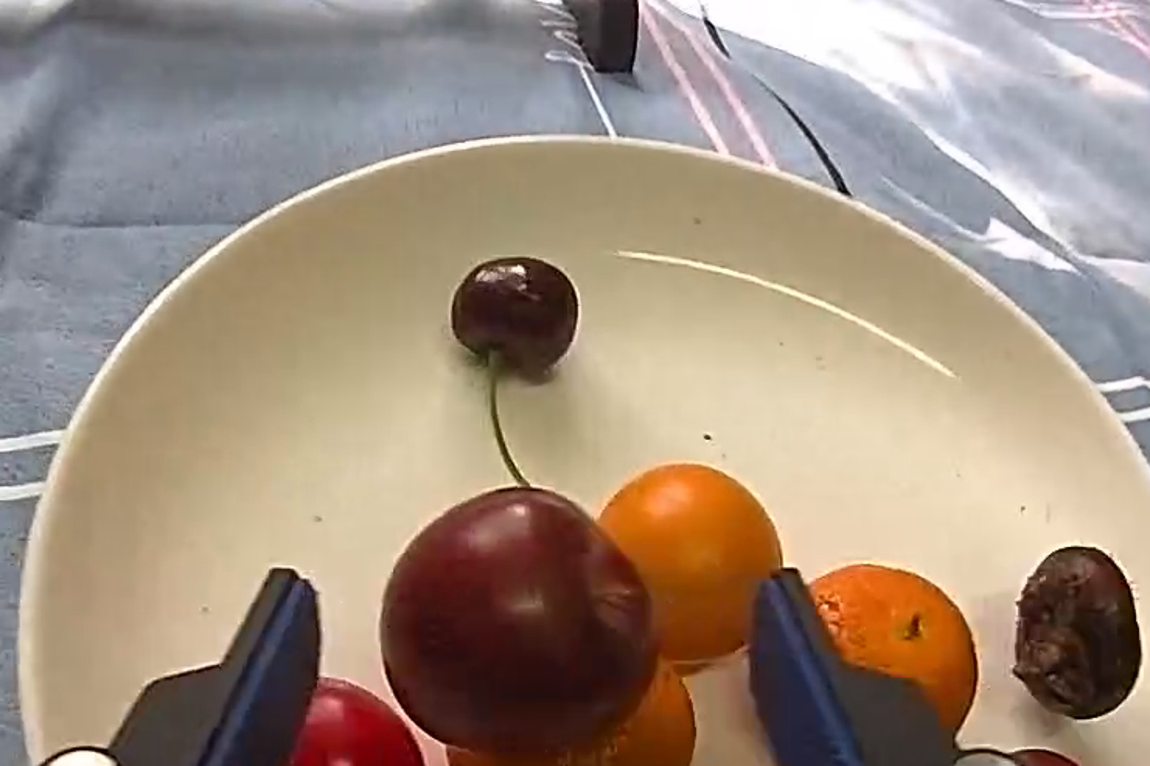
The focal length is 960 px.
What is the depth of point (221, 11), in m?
0.34
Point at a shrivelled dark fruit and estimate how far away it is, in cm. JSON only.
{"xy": [1080, 630], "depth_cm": 17.5}
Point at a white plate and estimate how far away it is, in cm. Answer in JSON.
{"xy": [855, 331], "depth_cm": 25.2}
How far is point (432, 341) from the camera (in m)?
0.23
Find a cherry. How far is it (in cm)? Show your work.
Pixel: (516, 316)
Opposite edges: (452, 296), (575, 330)
Size in the image = √((575 - 452)² + (330 - 296)²) = 128 px
Actual size ≈ 3.0 cm
Depth = focal length × actual size / size in the image = 960 × 3.0 / 128 = 22.5 cm
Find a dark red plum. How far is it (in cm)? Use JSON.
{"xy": [516, 619], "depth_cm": 11.8}
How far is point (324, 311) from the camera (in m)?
0.22
